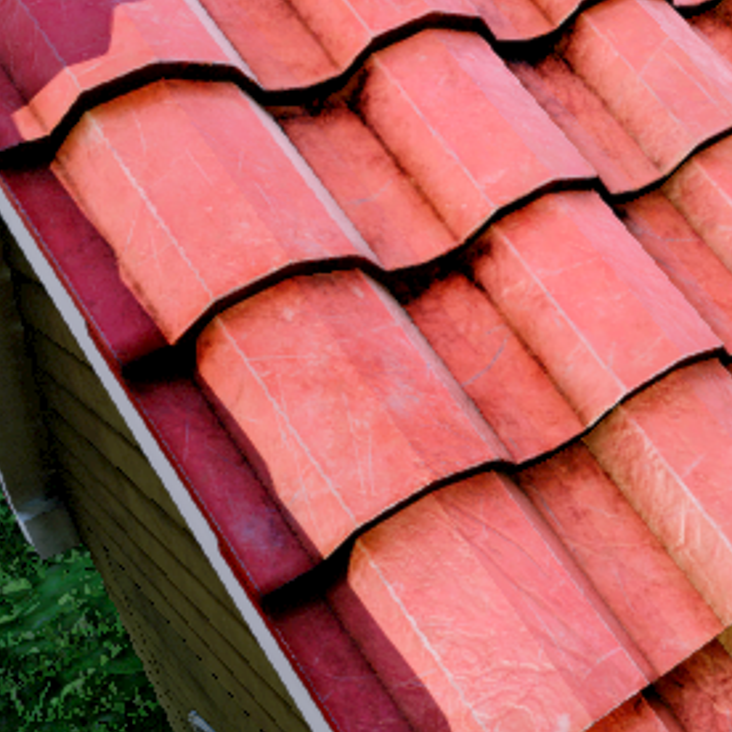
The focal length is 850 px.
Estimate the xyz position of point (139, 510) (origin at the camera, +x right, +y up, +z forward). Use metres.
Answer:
(-0.92, -0.63, 3.63)

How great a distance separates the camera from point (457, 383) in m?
1.47

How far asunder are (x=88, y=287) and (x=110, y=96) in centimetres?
33

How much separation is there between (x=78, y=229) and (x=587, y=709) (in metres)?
1.09

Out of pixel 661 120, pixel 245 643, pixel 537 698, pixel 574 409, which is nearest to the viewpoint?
pixel 537 698

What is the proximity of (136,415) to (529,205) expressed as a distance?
80 cm

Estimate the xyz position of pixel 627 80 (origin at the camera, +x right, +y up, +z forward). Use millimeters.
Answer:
(578, 592, 1951)

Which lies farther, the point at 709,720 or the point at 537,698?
the point at 709,720

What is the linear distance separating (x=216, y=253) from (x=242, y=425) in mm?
272

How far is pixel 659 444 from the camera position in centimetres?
143

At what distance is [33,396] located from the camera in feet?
15.7

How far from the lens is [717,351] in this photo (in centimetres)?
157

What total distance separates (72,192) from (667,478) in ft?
3.56

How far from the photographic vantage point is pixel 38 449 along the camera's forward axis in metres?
5.30

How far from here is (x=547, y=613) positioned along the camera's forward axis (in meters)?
1.18

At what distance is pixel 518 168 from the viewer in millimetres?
1656

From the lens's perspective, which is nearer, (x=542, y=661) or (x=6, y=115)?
(x=542, y=661)

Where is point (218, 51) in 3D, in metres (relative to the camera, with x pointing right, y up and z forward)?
(-0.23, 0.51, 1.65)

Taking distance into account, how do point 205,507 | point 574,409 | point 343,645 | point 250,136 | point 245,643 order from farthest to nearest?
1. point 245,643
2. point 250,136
3. point 574,409
4. point 205,507
5. point 343,645

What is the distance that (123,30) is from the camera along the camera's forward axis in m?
1.60

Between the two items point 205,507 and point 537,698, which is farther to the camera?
point 205,507

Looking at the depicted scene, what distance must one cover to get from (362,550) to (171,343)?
44 cm

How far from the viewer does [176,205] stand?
146cm
